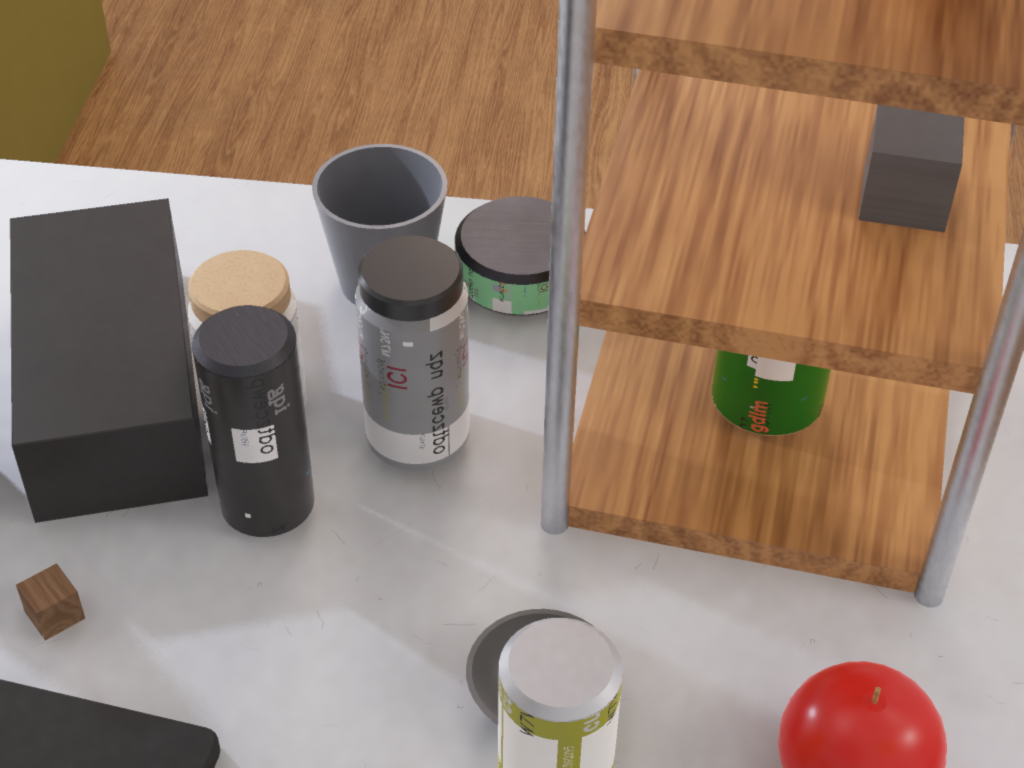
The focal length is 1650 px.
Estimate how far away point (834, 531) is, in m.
0.907
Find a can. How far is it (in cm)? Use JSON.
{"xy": [507, 254], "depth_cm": 104.0}
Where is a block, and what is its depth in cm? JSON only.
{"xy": [50, 601], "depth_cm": 86.1}
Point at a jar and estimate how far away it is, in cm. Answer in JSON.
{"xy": [414, 351], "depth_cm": 88.3}
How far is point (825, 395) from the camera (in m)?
0.957
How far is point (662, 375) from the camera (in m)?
0.990
